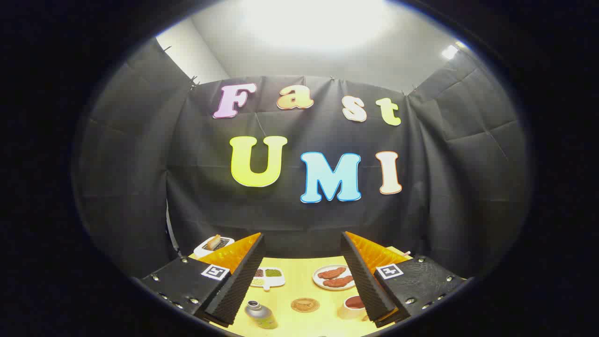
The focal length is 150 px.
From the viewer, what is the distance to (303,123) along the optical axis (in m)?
0.84

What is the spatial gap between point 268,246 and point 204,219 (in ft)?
1.29

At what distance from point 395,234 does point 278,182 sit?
81.6cm

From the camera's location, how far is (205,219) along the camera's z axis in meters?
0.69

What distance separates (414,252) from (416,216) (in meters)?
0.32

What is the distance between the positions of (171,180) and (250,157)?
55.7 centimetres

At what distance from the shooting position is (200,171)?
725 millimetres

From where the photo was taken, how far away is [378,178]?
828 mm

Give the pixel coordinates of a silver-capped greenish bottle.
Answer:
(259, 315)

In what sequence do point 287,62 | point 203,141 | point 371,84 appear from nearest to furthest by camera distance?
point 203,141, point 371,84, point 287,62

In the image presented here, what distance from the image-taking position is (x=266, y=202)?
2.445ft

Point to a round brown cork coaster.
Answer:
(304, 305)

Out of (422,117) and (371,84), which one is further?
(371,84)

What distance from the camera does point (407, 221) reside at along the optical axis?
79.5 centimetres

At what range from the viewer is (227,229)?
2.310 ft

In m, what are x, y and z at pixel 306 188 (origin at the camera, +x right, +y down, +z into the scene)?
(0.014, 0.082, 0.771)

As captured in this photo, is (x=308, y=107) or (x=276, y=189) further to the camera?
(x=308, y=107)

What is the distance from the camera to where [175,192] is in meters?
0.68

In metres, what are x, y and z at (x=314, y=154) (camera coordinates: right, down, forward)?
(0.057, -0.120, 0.802)
